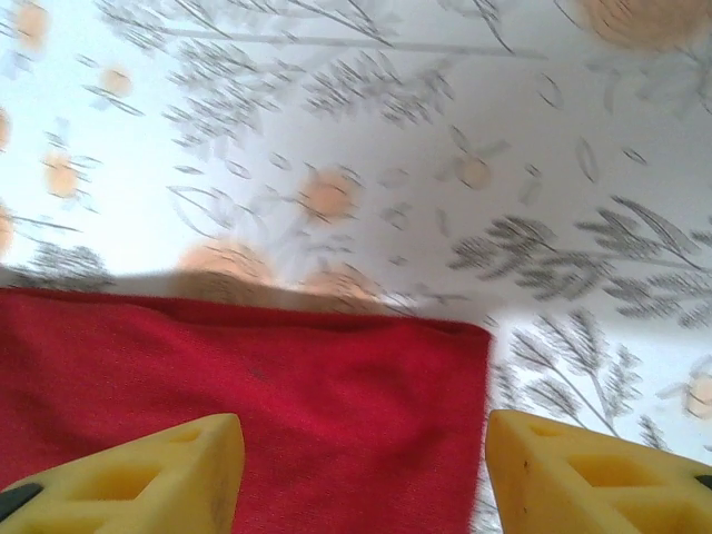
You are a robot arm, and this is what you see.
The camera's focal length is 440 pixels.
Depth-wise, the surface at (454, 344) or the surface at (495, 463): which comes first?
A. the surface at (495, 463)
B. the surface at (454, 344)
A
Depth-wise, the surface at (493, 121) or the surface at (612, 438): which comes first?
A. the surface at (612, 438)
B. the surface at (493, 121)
A
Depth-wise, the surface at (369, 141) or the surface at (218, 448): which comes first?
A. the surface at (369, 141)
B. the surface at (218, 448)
B
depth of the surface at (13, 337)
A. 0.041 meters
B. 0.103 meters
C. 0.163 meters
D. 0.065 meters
C
